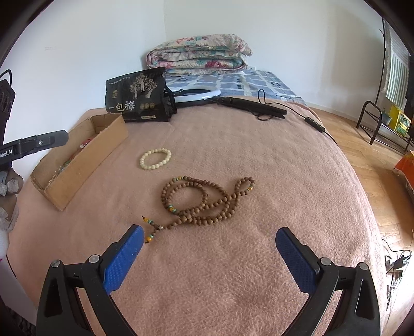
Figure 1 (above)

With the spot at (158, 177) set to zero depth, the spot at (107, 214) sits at -46 millimetres.
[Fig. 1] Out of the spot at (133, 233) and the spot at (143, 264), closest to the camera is the spot at (133, 233).
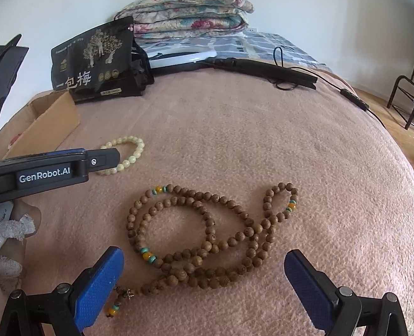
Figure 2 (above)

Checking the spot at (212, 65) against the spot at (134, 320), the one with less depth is the spot at (134, 320).
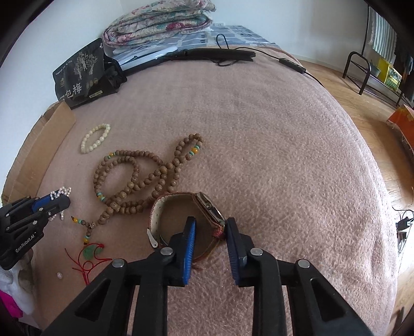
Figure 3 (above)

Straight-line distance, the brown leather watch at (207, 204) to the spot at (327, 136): 173 millimetres.
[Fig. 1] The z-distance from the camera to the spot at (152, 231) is 183 millimetres.
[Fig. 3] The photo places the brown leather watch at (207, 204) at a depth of 113 millimetres.
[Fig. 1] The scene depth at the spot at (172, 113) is 414 millimetres.
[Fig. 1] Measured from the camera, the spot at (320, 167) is 249 millimetres away.
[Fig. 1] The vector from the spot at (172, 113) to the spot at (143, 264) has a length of 388 millimetres.
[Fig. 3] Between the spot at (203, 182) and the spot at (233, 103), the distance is 123 millimetres.
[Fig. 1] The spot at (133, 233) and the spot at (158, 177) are 166 millimetres apart.
